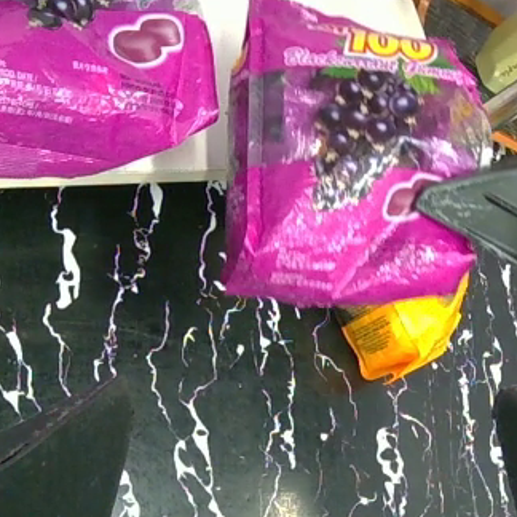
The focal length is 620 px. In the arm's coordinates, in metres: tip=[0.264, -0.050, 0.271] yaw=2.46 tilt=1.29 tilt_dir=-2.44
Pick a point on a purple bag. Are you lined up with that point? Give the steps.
Purple bag: pixel (47, 48)
Where the gripper would land if it went straight down: (63, 481)
Error right in the image ≈ -0.065 m
Error up in the image ≈ 0.167 m
Image right, in the arm's axes = (cos(yaw), sin(yaw)) = (cos(2.46), sin(2.46)) = (-0.777, 0.630)
Image up, in the arm's axes = (-sin(yaw), cos(yaw)) = (-0.630, -0.777)
Move = error right * image right + error up * image up = -0.065 * (-0.777, 0.630) + 0.167 * (-0.630, -0.777) = (-0.055, -0.171) m
Target = tip + move = (0.264, -0.050) + (-0.055, -0.171) = (0.209, -0.221) m
Distance to move = sqrt((-0.055)^2 + (-0.171)^2) = 0.180 m
Lined up (within 0.02 m)? 0.180 >= 0.02, so no
